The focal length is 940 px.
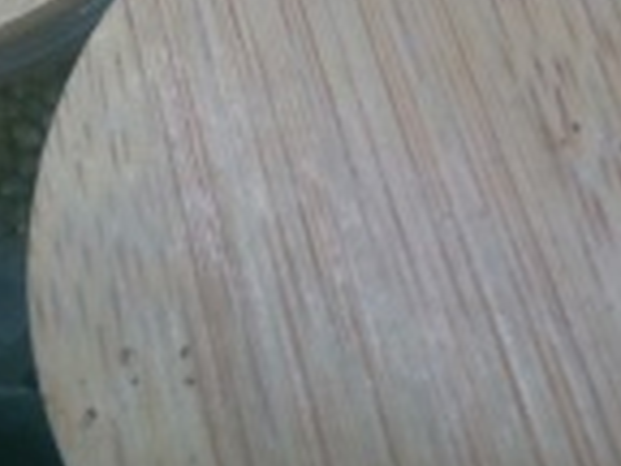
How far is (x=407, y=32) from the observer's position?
2.67 inches

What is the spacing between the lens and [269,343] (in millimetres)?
63

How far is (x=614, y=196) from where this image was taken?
0.203ft

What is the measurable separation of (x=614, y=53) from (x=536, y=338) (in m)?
0.021

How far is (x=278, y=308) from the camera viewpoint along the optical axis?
6.4cm

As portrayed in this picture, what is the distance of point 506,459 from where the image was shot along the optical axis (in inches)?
2.30

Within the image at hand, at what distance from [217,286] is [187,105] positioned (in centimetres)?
1.4

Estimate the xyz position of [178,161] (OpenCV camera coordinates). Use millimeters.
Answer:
(-9, -5, 68)

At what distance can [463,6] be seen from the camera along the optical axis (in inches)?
2.66

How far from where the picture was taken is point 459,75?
66mm

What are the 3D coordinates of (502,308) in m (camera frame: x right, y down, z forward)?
(0.013, 0.005, 0.061)

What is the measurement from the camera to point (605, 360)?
0.194ft

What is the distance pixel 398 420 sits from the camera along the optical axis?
6.0cm

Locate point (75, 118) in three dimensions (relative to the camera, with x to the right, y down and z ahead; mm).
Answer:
(-17, -8, 71)

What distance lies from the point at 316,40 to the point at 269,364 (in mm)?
24

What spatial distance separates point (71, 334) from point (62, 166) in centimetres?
1.2

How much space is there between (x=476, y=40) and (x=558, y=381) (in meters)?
0.025

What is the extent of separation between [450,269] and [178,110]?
0.023m
